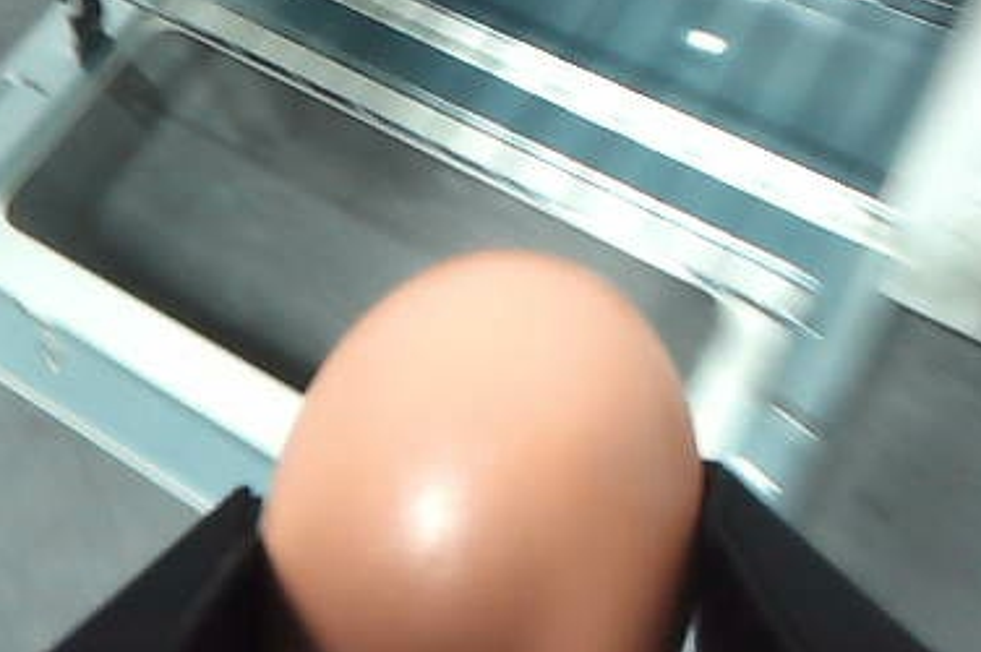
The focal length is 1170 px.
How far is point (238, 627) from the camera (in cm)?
10.2
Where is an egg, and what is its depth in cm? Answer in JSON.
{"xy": [483, 572], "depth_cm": 9.6}
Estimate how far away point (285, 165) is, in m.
0.427
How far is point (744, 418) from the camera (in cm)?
37.1
